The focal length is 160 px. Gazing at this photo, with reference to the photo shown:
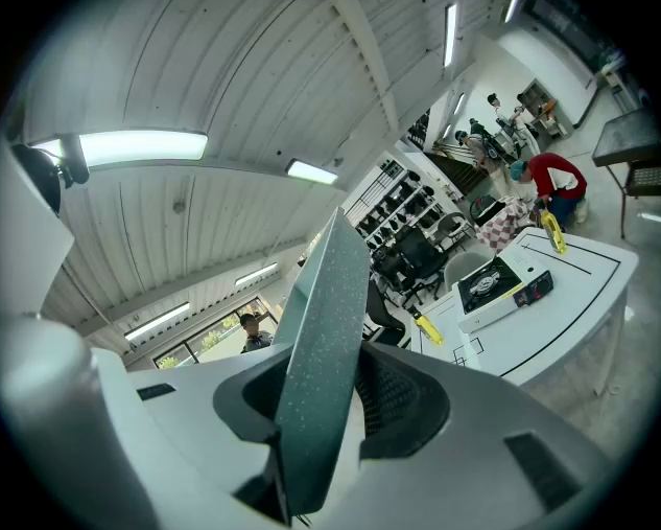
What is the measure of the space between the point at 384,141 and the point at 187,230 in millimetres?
4427

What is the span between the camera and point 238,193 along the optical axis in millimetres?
1877

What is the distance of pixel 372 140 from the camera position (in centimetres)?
301.2

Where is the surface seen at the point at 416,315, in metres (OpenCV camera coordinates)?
(0.336, 0.197, 0.563)

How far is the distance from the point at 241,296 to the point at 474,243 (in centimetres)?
614.5

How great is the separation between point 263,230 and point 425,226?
339.3 cm

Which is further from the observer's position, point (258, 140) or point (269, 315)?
point (269, 315)

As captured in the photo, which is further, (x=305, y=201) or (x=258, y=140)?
(x=305, y=201)

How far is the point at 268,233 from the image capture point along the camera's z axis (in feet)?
10.866

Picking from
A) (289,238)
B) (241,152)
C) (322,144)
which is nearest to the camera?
(241,152)

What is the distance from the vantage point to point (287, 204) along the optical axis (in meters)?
2.948

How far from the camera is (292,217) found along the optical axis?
3442 mm

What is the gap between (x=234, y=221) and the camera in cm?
222.4

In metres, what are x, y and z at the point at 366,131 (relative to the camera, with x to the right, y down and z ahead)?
(0.709, -2.674, 2.577)

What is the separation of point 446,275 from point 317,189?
3011 mm

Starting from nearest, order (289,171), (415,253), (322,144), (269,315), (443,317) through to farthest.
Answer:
(443,317) → (289,171) → (322,144) → (415,253) → (269,315)

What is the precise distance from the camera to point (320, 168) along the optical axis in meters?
2.117

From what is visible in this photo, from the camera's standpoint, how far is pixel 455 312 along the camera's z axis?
0.605 meters

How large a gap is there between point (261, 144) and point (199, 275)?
236.5 centimetres

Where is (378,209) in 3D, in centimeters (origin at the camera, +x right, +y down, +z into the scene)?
(108.2, -124.9, 338.3)

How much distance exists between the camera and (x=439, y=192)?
2.980 m

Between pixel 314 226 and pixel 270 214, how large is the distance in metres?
2.069

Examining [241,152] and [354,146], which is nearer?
[241,152]
